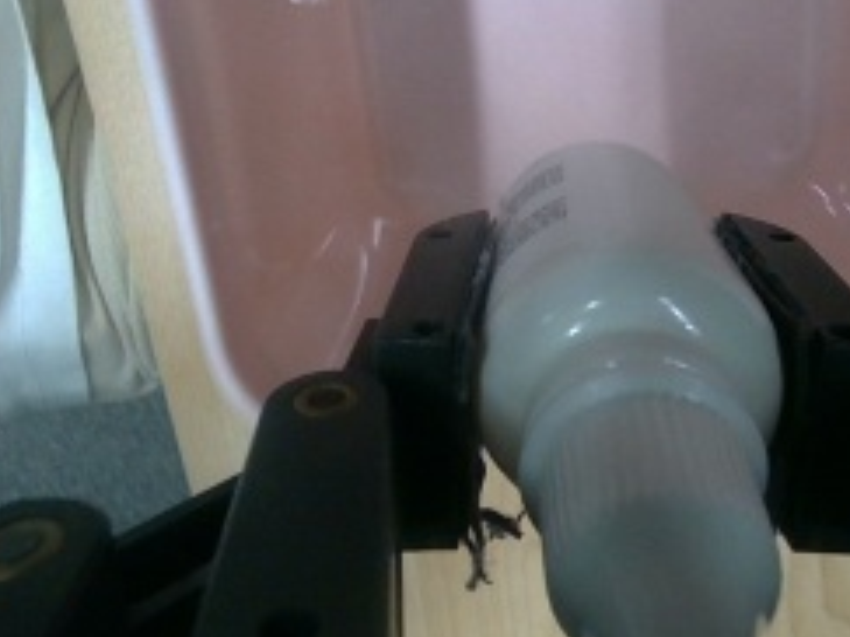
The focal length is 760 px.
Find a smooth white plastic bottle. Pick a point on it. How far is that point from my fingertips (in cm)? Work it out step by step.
Where the fingertips would meet: pixel (587, 288), depth ≈ 11.2 cm
Smooth white plastic bottle: pixel (634, 358), depth ≈ 7.0 cm
Forward = object depth - fingertip depth = 7.0 - 11.2 = -4.2 cm
Right of the fingertips ≈ 0.1 cm
Down from the fingertips ≈ 0.4 cm
Total distance = √(forward² + right² + down²) = √((-4.2)² + 0.1² + 0.4²) = 4.2 cm
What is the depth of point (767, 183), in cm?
25.0
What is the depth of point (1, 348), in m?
0.29
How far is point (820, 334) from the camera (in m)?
0.08
